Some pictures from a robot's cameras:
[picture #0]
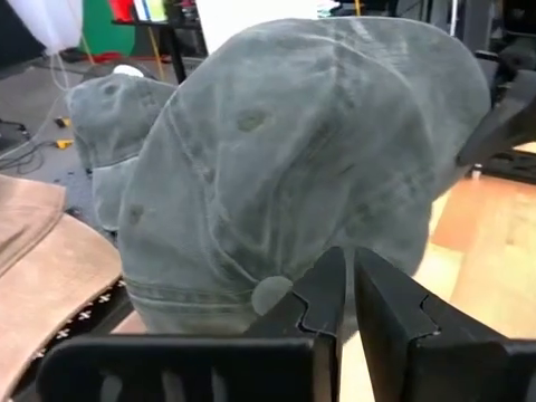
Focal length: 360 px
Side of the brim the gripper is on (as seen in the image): right
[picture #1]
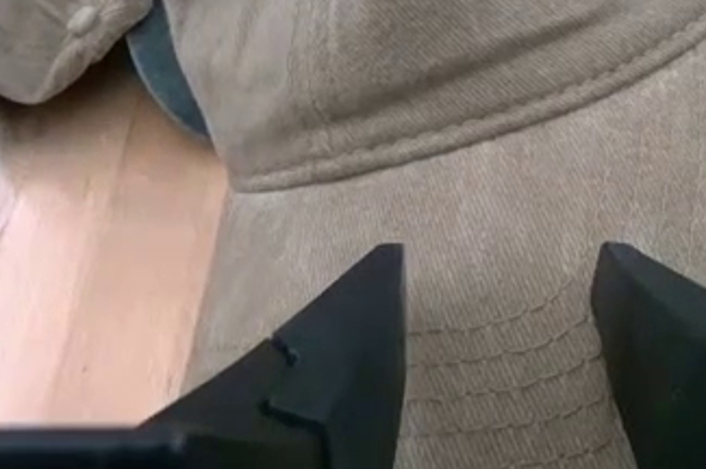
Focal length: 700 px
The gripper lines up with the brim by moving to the right.
